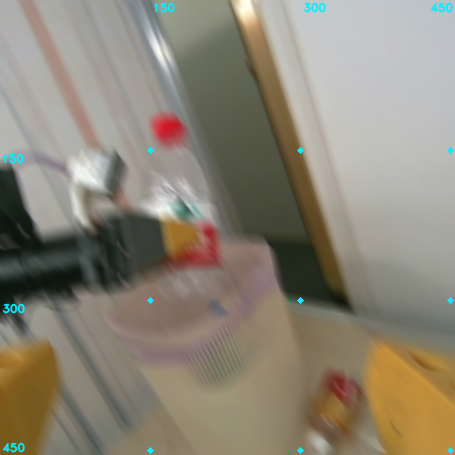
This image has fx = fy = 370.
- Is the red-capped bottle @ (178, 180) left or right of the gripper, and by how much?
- left by 33 millimetres
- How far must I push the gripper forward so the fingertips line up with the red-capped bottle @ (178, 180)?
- 269 millimetres
